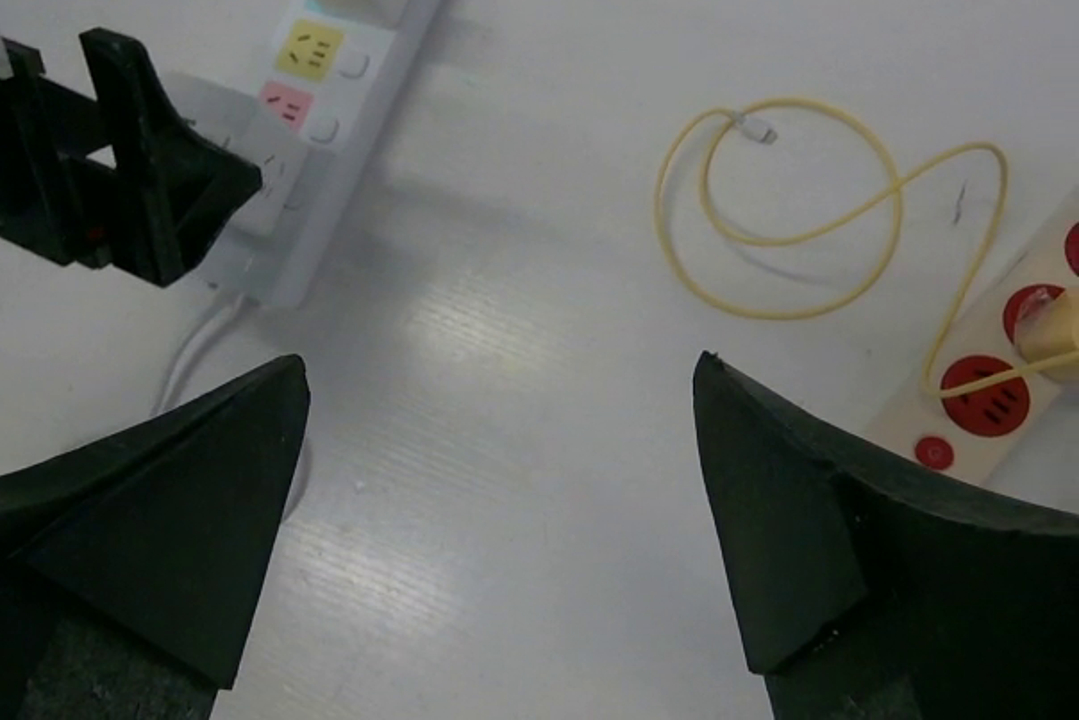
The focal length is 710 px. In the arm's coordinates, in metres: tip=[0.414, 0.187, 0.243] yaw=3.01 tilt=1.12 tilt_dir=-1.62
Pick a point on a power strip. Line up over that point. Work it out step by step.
Power strip: at (342, 58)
Going straight down, the gripper lands at: (590, 425)
Gap right in the picture: about -0.136 m
Gap up in the picture: about 0.207 m
Picture right, in the arm's axes = (cos(yaw), sin(yaw)) = (cos(3.01), sin(3.01)) = (-0.991, 0.131)
Picture up, in the arm's axes = (-sin(yaw), cos(yaw)) = (-0.131, -0.991)
Move = gap right * picture right + gap up * picture up = -0.136 * (-0.991, 0.131) + 0.207 * (-0.131, -0.991) = (0.108, -0.223) m
Goal = tip + move = (0.414, 0.187) + (0.108, -0.223) = (0.522, -0.036) m
Distance to move = sqrt(0.108^2 + (-0.223)^2) = 0.248 m
Lined up before the move (within 0.02 m)? 0.248 >= 0.02, so no
